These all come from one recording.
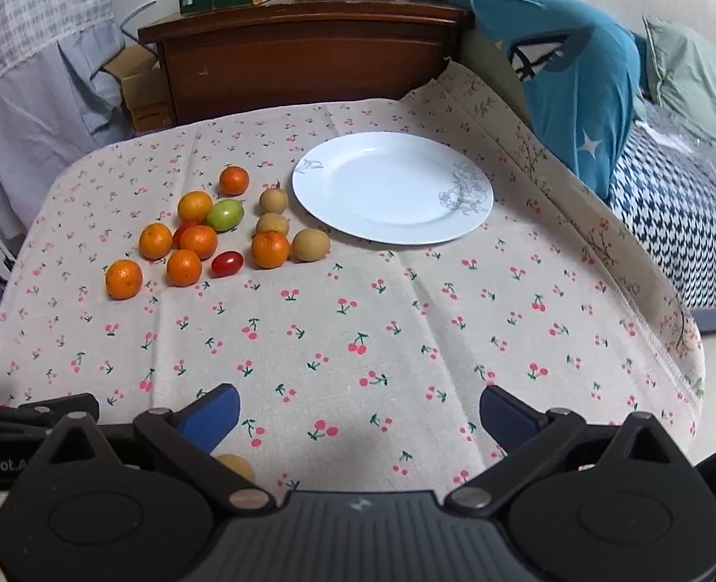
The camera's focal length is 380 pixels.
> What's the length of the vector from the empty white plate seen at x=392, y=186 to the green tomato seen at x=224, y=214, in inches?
Around 6.8 inches, point to point.
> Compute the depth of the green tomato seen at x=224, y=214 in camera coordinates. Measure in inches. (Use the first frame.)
It's 12.9 inches away.
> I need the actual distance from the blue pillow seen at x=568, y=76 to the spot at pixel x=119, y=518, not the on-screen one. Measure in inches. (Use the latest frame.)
Estimated: 15.6 inches.
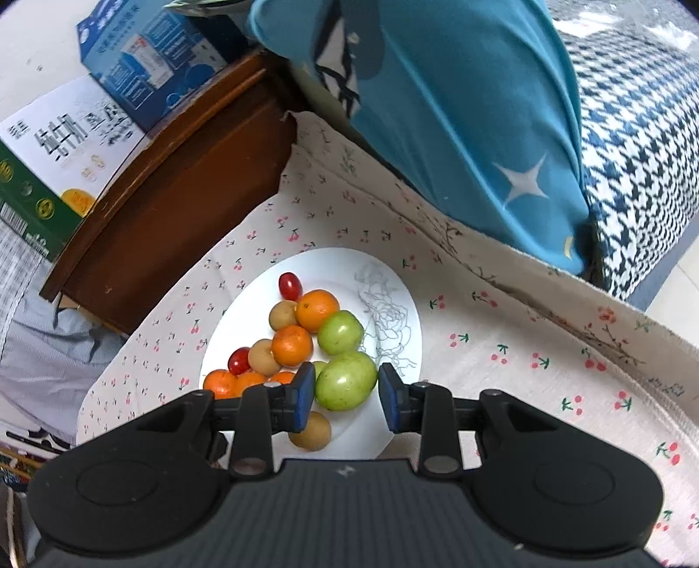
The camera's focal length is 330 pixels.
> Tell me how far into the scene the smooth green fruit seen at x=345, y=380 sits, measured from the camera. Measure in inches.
5.5 inches.
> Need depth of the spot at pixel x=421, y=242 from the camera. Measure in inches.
9.1 inches or so.
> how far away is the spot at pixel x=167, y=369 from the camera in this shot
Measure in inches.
13.3 inches, roughly.
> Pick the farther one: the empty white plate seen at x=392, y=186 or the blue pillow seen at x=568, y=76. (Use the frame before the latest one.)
Farther: the empty white plate
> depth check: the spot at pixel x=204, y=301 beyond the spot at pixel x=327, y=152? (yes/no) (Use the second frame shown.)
Yes
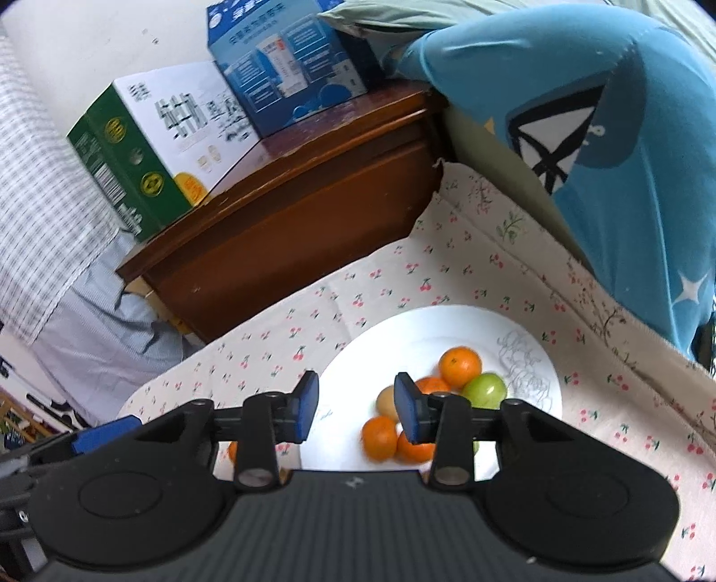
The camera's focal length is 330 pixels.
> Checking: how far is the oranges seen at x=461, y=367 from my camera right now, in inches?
Looks like 9.1 inches.
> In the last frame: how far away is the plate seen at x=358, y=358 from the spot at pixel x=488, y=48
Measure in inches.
roughly 10.9 inches
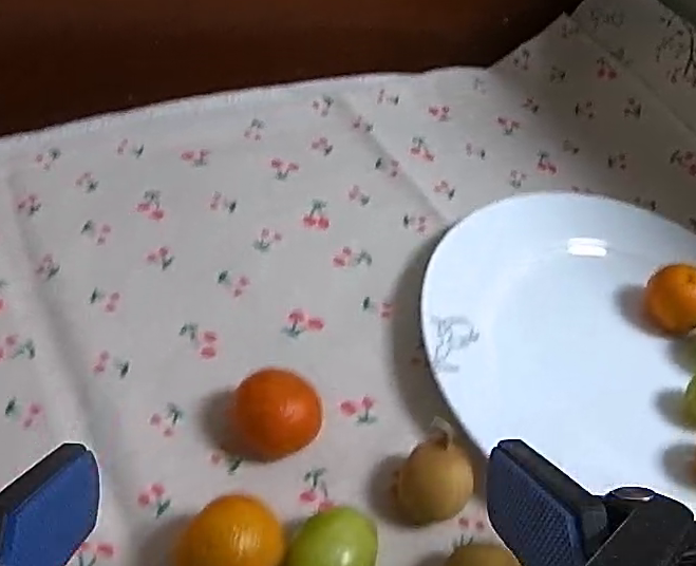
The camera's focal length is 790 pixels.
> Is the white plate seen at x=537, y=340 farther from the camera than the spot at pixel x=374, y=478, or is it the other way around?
the white plate seen at x=537, y=340
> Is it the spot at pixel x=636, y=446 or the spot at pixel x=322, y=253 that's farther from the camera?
My answer is the spot at pixel x=322, y=253.
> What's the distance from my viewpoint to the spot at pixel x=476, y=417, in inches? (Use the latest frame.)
The camera is 11.4 inches from the spot at pixel x=476, y=417.
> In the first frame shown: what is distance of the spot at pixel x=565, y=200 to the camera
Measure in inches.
I'd estimate 12.7 inches.
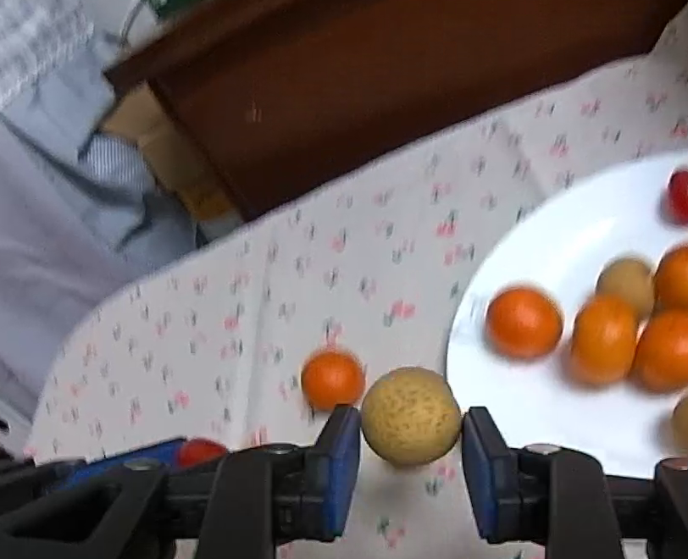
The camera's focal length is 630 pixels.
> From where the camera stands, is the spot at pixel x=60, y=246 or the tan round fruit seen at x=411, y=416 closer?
I'd say the tan round fruit seen at x=411, y=416.
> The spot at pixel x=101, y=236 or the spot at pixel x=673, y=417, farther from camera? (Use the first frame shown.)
Looks like the spot at pixel x=101, y=236.
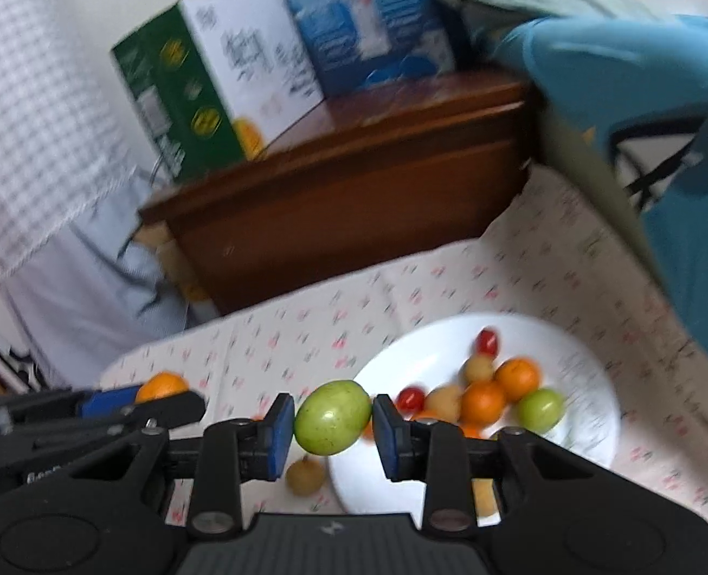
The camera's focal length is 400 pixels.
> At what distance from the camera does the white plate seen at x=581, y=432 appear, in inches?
It's roughly 8.8 inches from the lens.
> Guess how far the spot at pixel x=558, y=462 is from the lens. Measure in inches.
The depth is 2.8 inches.
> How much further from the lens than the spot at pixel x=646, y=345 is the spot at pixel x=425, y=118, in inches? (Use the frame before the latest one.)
10.3 inches.
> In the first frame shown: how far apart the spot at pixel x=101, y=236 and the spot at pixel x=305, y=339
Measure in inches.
Straight line: 10.4 inches.
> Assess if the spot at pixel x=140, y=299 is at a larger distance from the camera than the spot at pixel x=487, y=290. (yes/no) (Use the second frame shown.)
Yes
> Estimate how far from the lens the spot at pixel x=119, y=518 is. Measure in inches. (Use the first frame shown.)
Close to 1.7 inches.
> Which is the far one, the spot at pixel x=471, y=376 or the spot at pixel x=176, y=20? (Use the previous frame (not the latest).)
It's the spot at pixel x=176, y=20.
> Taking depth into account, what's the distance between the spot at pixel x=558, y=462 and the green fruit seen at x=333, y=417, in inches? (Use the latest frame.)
It comes to 3.3 inches.
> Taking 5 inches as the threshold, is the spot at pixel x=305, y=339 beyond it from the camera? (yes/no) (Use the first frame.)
Yes
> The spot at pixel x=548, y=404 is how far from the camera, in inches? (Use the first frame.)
The camera is 8.9 inches from the spot at pixel x=548, y=404.
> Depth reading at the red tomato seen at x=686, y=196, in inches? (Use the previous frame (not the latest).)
I'd estimate 10.4 inches.
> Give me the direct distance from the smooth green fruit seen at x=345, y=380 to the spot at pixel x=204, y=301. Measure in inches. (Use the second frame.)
About 11.0 inches, straight-line.
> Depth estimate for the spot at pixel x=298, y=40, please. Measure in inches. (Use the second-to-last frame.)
17.5 inches.
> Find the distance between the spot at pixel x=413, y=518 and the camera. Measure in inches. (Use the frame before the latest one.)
About 9.8 inches.
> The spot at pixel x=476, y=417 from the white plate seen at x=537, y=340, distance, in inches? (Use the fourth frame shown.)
Straight line: 2.5 inches.
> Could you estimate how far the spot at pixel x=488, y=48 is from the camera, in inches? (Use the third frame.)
Approximately 6.3 inches.
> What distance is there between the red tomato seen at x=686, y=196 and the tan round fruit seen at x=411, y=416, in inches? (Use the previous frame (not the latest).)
approx 8.0 inches
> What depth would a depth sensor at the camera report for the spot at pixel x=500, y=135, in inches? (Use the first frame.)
Its depth is about 15.5 inches.
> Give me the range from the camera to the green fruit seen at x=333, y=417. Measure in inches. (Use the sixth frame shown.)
Maybe 5.4 inches.
